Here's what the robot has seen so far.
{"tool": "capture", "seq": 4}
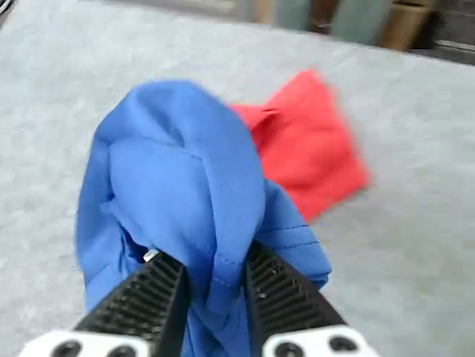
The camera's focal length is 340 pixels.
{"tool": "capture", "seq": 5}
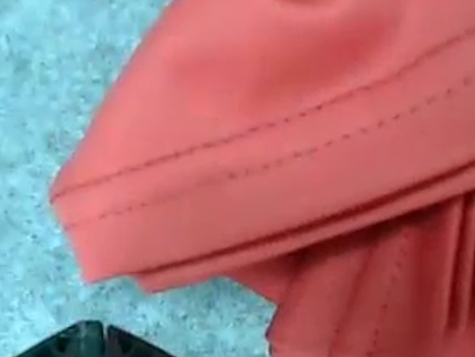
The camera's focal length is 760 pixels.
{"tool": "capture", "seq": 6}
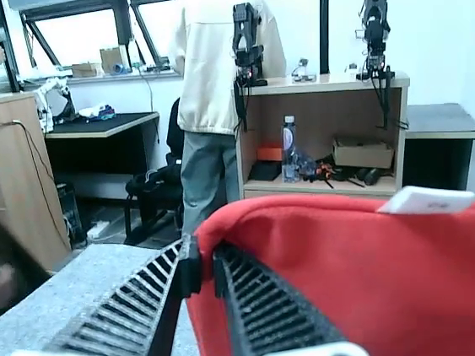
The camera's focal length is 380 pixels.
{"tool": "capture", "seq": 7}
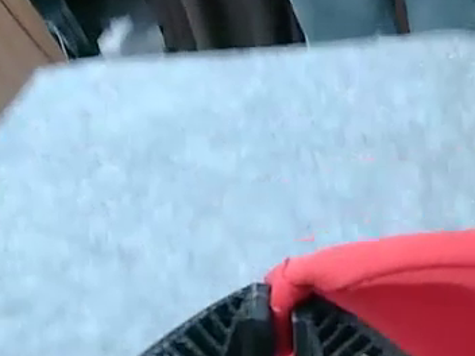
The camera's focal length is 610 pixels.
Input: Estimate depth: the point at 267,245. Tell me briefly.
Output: Estimated at 0.340 m.
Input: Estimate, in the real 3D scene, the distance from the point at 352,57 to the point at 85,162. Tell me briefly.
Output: Estimated: 0.206 m.
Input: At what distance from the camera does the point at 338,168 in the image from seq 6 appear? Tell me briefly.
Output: Somewhere near 1.258 m.
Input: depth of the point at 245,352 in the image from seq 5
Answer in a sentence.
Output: The camera is 0.158 m from the point at 245,352 in the image from seq 5.
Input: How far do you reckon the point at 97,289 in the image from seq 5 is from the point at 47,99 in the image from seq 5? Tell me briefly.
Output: Looks like 0.040 m.
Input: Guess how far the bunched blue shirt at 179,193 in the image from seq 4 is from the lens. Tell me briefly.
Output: Looks like 0.117 m.
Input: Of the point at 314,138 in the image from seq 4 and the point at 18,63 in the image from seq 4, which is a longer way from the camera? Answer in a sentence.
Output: The point at 18,63 in the image from seq 4 is the more distant one.
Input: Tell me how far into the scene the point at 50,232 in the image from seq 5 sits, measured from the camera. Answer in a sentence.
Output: It's roughly 0.148 m from the lens.
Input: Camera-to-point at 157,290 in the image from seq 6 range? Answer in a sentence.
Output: I'd estimate 0.102 m.
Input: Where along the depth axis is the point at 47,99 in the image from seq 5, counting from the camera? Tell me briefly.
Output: 0.142 m.
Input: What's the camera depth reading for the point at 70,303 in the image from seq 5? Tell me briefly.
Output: Looks like 0.152 m.
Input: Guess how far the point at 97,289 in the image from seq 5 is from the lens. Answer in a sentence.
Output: Its depth is about 0.152 m.
